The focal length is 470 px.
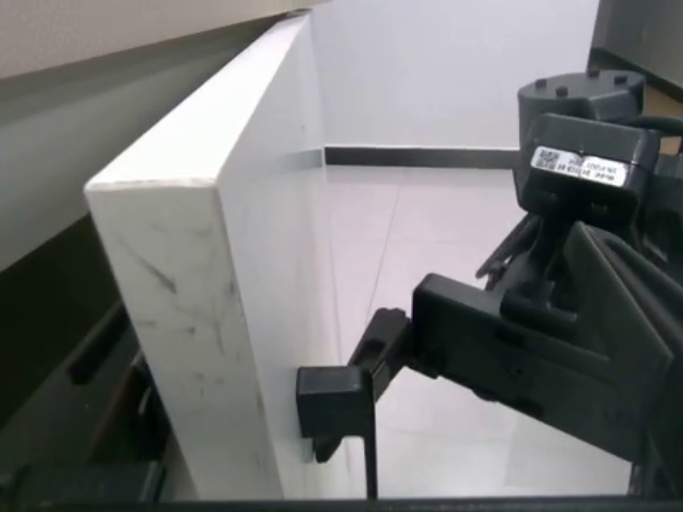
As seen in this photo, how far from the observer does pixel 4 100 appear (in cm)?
14.6

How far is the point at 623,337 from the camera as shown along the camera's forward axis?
0.096 metres

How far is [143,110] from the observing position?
0.224m

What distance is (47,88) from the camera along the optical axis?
16.3cm

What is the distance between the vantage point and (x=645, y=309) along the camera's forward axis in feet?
0.301

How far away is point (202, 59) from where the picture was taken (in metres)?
0.285

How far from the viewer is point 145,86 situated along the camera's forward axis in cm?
22.5

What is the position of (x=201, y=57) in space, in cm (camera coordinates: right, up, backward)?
(-8.5, 12.0, -28.5)

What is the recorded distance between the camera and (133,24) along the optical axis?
186 millimetres

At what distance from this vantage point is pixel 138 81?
0.712 feet
